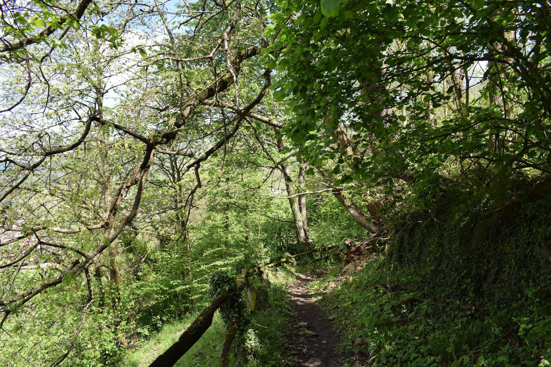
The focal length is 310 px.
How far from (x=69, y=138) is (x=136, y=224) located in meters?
2.97

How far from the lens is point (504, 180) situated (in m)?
4.05

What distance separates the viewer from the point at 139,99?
4.92 meters

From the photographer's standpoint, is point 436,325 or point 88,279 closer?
point 436,325

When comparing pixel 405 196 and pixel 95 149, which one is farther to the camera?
pixel 405 196

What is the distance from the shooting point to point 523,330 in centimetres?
339

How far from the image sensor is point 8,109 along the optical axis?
3.34 m

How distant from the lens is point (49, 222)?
4312 mm

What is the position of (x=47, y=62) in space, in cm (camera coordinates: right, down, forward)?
(-456, -243, 612)

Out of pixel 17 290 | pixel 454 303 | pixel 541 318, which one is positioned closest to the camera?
pixel 541 318

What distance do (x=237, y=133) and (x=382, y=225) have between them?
21.3 feet

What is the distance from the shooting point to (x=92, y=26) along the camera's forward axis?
300 cm

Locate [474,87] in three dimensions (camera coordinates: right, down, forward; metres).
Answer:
(5.78, -2.78, 8.87)

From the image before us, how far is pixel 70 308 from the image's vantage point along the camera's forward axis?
398 inches

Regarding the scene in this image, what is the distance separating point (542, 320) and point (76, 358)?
12285 mm

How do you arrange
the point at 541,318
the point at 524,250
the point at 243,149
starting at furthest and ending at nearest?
the point at 243,149, the point at 524,250, the point at 541,318

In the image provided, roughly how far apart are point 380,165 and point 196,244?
11934 mm

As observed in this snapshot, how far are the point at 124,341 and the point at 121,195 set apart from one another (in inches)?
442

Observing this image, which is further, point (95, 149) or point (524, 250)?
point (95, 149)

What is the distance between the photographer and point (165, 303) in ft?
49.8

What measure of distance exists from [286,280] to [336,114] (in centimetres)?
997

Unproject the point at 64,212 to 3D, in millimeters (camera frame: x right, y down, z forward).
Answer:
(-3901, 532, 5648)

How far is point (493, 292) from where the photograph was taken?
4141mm
